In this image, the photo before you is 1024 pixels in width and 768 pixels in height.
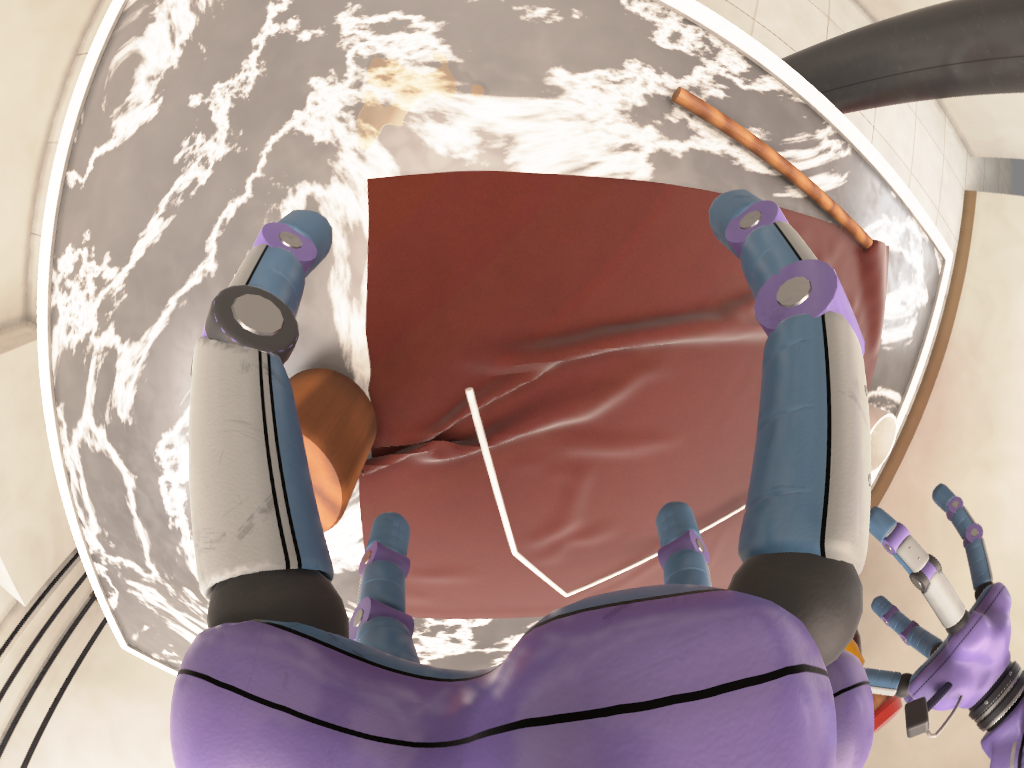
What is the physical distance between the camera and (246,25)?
0.676ft

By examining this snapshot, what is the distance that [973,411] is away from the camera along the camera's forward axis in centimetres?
108.5

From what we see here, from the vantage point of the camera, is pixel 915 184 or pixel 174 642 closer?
pixel 174 642

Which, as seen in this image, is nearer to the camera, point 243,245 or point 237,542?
point 237,542

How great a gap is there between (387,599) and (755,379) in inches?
15.31

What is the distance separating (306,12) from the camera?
0.21 meters

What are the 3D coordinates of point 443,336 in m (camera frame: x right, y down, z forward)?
(-0.054, -0.038, 0.323)

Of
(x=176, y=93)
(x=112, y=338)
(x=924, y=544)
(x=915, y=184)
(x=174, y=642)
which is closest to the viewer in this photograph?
(x=176, y=93)

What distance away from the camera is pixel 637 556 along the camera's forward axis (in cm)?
43.0

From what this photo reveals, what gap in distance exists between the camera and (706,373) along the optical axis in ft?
1.20

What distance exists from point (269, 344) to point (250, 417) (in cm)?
2.0

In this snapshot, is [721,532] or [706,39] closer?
[706,39]

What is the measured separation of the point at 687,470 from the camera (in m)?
0.40

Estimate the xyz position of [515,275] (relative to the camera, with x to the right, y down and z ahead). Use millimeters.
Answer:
(3, -85, 315)

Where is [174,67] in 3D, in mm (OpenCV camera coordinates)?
(-308, -289, 203)

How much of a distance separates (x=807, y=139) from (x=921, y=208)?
0.851 feet

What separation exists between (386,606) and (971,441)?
244.5 cm

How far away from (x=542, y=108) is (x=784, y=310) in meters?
0.29

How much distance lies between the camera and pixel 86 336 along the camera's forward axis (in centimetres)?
26.7

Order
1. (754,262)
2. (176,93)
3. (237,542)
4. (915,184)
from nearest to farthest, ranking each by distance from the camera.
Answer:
1. (237,542)
2. (754,262)
3. (176,93)
4. (915,184)

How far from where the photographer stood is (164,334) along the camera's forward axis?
0.28 metres

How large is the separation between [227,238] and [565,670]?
37.2cm

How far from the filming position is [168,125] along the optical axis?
224mm
